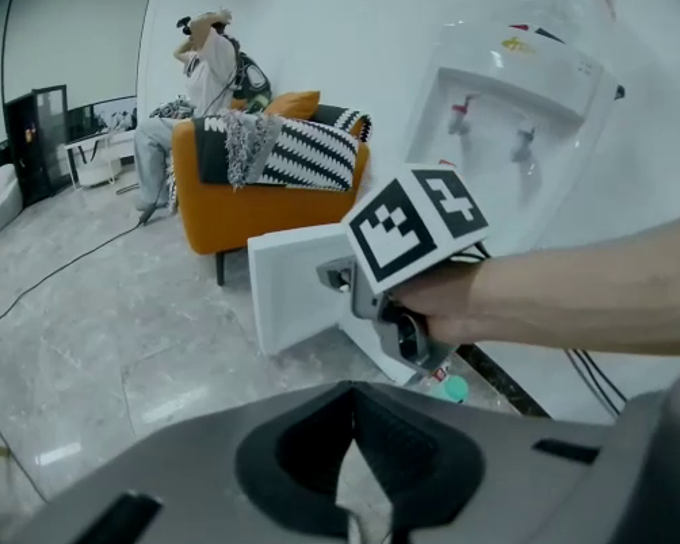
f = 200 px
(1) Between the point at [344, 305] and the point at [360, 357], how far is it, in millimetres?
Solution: It's about 185 millimetres.
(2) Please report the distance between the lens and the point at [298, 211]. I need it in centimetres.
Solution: Maybe 73.5 centimetres.
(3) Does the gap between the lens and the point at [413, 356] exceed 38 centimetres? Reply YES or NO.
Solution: NO
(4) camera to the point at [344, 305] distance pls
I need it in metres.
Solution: 0.638 metres, roughly.
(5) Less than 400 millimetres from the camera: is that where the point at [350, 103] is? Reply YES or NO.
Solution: NO
